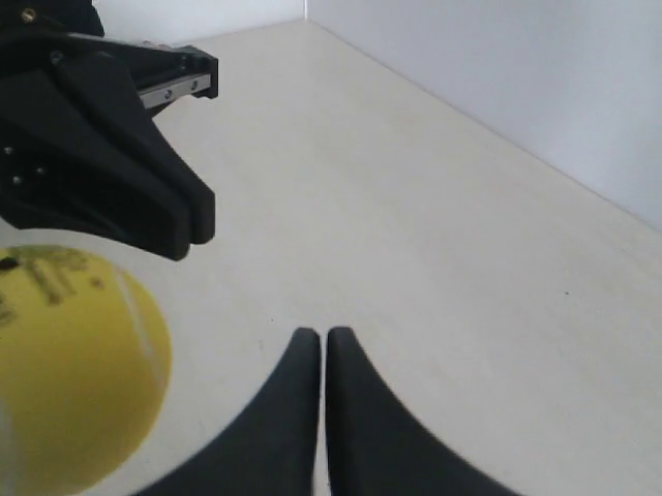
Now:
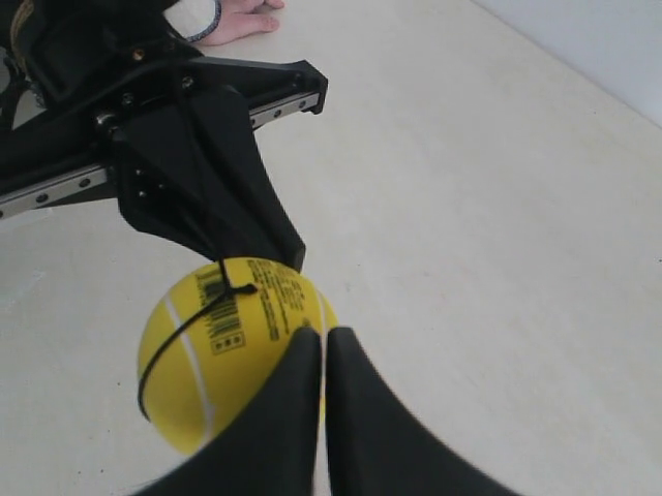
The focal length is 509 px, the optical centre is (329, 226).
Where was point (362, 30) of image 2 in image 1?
[270, 90]
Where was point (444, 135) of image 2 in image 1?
[351, 185]
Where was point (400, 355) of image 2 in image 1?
hidden
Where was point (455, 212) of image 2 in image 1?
[365, 259]
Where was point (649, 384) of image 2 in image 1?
[563, 419]
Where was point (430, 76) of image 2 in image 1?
[337, 131]
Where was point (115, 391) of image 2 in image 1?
out of view
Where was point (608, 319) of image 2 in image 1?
[519, 356]
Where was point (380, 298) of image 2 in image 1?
hidden
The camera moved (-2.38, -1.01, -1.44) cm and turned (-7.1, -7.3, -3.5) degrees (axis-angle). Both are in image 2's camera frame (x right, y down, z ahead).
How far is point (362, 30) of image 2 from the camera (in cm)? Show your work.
Same point in image 1: (270, 90)
Lens distortion: small
Without the rotation = (270, 90) rotated by (7.1, 7.3, 3.5) degrees = (345, 19)
Parallax in x = 345 - 362 = -17 px
Pixels from centre = 345 - 329 = 16 px
Depth = (focal length * move right - pixels from centre * move ahead) / parallax = (509 * (-2.38) - 16 * (-1.44)) / (-17) = (-1211.42 - (-23.04)) / (-17) = -1188.38 / (-17) = 69.9 cm
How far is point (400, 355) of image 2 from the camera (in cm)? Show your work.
Same point in image 1: hidden, so can't triangulate
Estimated depth ≈ 35.6 cm
